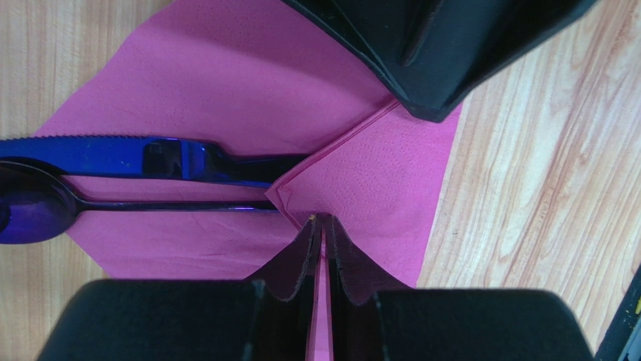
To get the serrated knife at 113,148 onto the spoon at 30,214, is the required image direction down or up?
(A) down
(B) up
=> (A) down
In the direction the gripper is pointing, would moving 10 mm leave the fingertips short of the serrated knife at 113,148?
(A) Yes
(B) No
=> (A) Yes
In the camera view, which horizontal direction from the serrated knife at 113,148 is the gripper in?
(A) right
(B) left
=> (A) right
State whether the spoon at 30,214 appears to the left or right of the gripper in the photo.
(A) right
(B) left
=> (B) left
